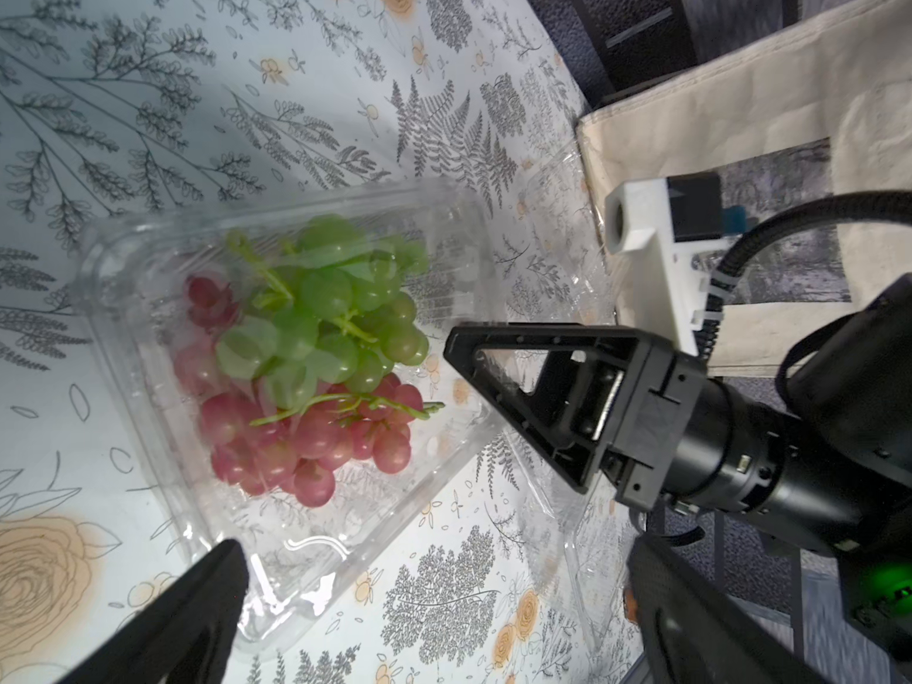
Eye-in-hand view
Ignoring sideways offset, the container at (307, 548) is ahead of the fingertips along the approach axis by 7.3 cm.
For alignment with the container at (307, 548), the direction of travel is left.
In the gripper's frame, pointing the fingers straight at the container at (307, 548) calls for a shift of 6.5 cm left and 9.9 cm down.
